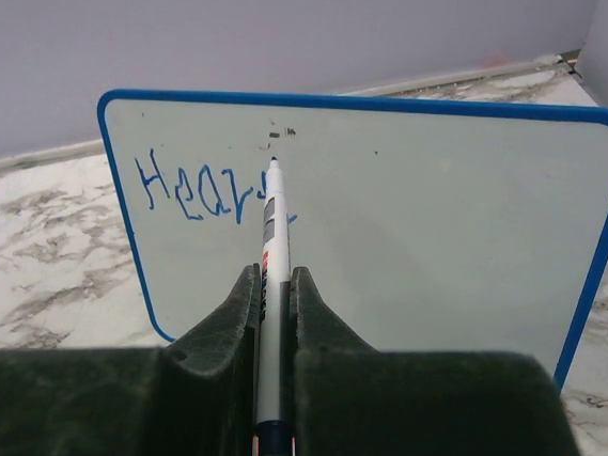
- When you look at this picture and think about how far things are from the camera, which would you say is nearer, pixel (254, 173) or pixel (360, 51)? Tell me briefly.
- Pixel (254, 173), by the look of it.
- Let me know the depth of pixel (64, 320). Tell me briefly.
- About 417 millimeters from the camera.
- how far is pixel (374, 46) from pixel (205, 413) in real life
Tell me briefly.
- Around 568 millimeters.
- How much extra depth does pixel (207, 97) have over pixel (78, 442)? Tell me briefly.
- Approximately 207 millimeters.
